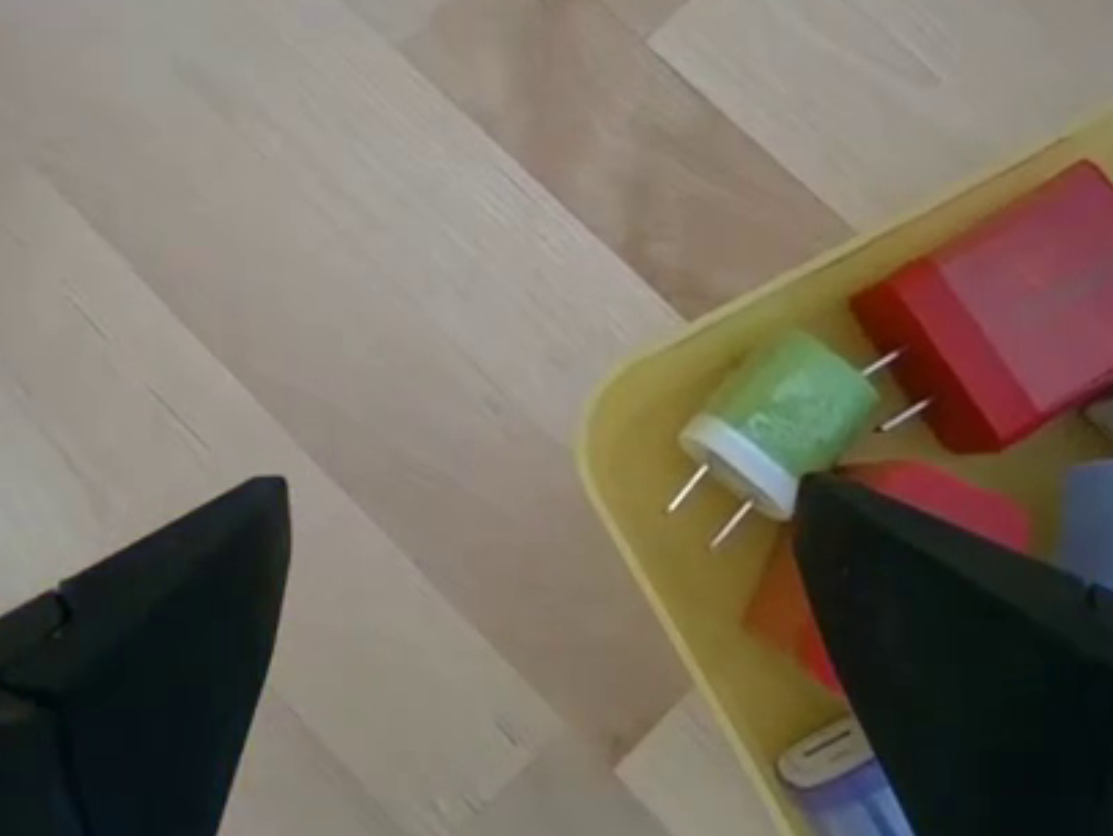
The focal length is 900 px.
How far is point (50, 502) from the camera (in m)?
0.232
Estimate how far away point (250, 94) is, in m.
0.244
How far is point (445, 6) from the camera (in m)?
0.244
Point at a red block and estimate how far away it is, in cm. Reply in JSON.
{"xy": [1026, 316], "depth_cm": 19.4}
